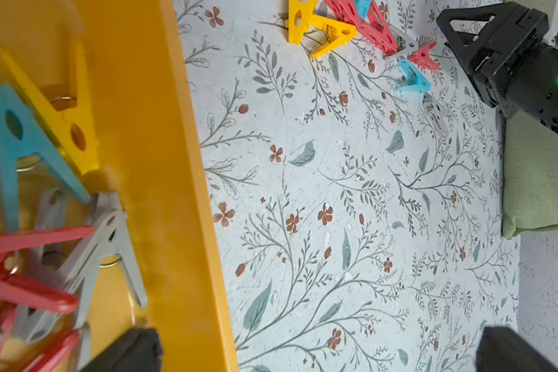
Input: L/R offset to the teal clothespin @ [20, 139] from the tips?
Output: left by 0.124 metres
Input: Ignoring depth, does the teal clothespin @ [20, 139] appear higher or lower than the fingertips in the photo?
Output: higher
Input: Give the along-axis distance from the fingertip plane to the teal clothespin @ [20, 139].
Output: 0.068 metres
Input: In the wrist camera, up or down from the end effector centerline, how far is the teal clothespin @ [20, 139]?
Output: up by 0.024 metres
